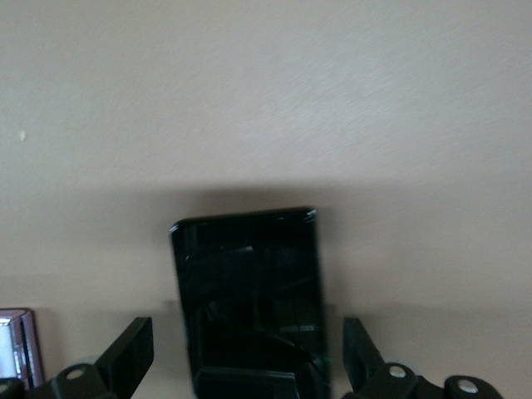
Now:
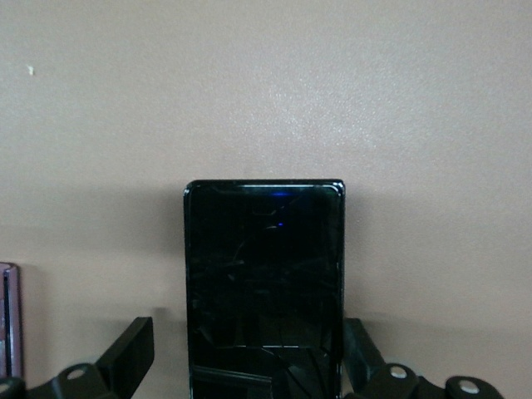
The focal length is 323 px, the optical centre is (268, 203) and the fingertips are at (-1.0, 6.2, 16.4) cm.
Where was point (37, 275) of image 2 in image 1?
[50, 316]
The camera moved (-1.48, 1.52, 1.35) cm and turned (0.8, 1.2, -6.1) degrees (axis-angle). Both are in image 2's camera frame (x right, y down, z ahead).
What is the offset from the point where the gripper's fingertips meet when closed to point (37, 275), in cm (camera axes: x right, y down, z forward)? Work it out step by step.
Same point in image 1: (50, 316)
Lens distortion: small
Corrected for the turn = (50, 316) rotated by (-0.8, -1.2, 6.1) degrees = (28, 298)
Disparity in y = 298 - 275 = 23 px
Pixels from centre = 298 - 203 = 95 px
Depth = (focal length * move down - pixels from centre * move ahead) / disparity = (323 * 1.52 - 95 * 1.35) / 23 = (490.96 - 128.25) / 23 = 362.71 / 23 = 15.8 cm
Right of the camera = (x - centre x) * depth / focal length = (37 - 268) * 15.8 / 323 = -11.3 cm
Down from the camera = (y - centre y) * depth / focal length = (275 - 203) * 15.8 / 323 = 3.5 cm
From the fingertips = (right, down, depth) - fingertips = (-11.3, 3.5, 15.8) - (-1.0, 6.2, 16.4) = (-10.3, -2.7, -0.6) cm
Would closing now pinch that exact spot? no
